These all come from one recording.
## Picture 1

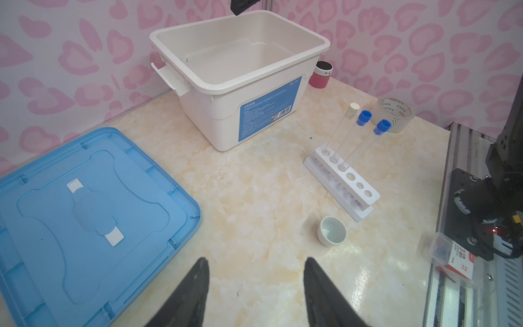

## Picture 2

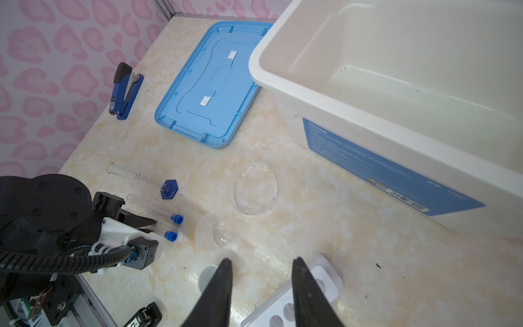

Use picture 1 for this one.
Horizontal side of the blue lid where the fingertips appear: right
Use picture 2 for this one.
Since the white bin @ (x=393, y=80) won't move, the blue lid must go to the right in the image to meet it.
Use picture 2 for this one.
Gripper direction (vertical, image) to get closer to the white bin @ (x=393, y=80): up.
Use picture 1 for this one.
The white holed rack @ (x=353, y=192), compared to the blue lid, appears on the right side in the image.
